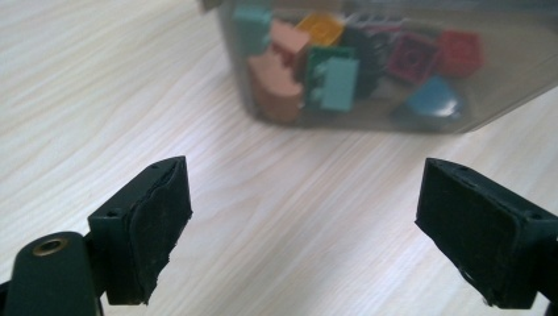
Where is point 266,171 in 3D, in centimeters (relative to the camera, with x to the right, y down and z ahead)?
(-0.9, 1.0, 21.2)

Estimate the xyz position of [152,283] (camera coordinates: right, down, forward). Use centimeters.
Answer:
(-3.2, 3.2, 7.2)

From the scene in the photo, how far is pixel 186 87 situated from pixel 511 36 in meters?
0.21

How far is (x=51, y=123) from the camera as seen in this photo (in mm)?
220

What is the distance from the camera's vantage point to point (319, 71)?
0.528 ft

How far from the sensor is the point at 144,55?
250 mm

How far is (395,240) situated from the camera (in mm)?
196

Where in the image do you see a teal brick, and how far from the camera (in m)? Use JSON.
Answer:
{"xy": [338, 82], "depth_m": 0.169}

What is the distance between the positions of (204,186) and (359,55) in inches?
5.26

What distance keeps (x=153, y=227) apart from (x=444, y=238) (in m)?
0.08

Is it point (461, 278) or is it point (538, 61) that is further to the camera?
point (461, 278)

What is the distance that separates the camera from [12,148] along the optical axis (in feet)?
0.69

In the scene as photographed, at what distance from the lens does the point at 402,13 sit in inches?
4.23

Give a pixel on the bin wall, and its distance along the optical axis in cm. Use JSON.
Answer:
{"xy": [507, 79], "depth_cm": 16.0}

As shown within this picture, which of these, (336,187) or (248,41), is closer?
(248,41)

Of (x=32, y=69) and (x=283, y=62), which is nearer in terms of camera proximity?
(x=283, y=62)

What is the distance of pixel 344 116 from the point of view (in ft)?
0.69

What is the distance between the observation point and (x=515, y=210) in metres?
0.06

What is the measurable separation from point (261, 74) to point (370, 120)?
0.10 meters
